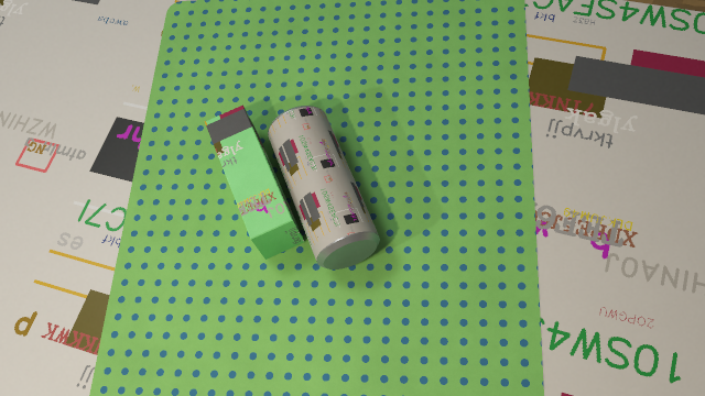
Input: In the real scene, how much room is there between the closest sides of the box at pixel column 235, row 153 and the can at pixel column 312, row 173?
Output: 0.2 in
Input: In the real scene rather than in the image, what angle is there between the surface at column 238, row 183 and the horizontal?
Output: 0°
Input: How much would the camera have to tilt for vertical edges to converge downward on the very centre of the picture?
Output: 26°
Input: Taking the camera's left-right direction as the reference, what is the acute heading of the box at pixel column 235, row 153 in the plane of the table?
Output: 67°
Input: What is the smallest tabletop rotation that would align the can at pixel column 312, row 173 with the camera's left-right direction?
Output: 69°
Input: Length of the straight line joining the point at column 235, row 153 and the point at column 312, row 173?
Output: 2.8 in
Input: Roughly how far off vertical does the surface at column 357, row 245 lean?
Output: 1°
